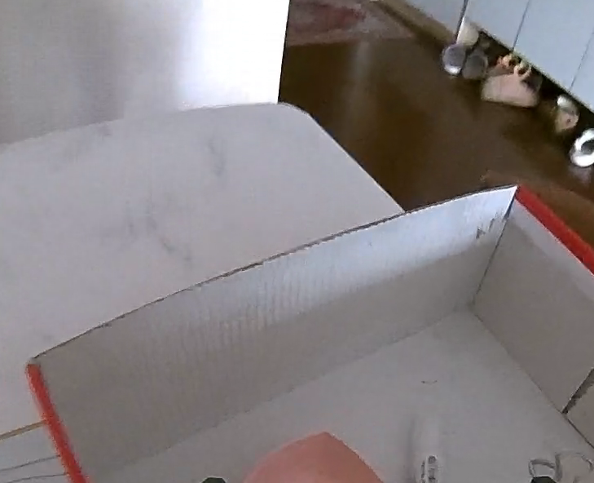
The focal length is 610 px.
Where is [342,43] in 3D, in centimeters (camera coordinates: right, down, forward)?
(16.4, -80.3, 243.1)

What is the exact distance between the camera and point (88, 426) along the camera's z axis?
0.268m

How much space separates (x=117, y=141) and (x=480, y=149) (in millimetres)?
1622

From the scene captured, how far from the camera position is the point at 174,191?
18.81 inches

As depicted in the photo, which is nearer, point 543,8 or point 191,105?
point 191,105

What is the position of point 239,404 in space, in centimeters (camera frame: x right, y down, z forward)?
(-3.1, 8.4, 31.8)

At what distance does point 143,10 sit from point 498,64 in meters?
1.543

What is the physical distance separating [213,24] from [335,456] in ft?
3.557

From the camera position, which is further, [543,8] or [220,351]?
[543,8]

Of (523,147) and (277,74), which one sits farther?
(523,147)

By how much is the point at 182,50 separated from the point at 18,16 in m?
0.346

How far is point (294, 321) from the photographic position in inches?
12.32

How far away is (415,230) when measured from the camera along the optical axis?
0.328 metres

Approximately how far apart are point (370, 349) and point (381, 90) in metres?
1.932

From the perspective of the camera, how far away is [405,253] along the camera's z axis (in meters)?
0.334

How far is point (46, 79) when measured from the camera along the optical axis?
3.675 feet

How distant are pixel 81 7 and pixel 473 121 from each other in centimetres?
141.9

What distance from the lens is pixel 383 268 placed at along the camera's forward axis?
0.330m

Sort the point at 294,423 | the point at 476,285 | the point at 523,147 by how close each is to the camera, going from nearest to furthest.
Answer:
the point at 294,423
the point at 476,285
the point at 523,147

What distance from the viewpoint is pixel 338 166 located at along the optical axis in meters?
0.527

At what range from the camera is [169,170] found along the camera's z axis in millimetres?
496

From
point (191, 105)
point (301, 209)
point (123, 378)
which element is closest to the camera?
point (123, 378)

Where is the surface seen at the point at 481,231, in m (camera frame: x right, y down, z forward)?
(0.109, -0.008, 0.361)
